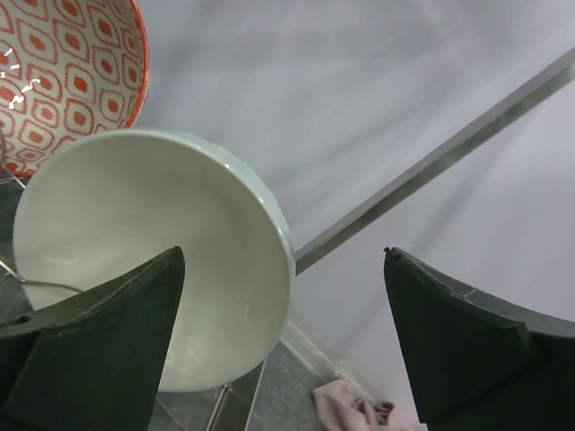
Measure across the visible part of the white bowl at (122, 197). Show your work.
Real span ≈ 11.1 cm
Edge pixels: (56, 156), (277, 339)
Span in pixels = √((277 - 56)² + (339 - 156)²) = 287 px
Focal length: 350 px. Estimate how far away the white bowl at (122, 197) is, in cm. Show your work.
Depth = focal length × real span / span in pixels = 350 × 11.1 / 287 = 13.5 cm
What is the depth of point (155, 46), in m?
0.280
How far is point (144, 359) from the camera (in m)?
0.105
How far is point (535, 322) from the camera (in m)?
0.070
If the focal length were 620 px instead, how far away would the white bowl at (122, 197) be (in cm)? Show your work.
Depth = focal length × real span / span in pixels = 620 × 11.1 / 287 = 24.0 cm
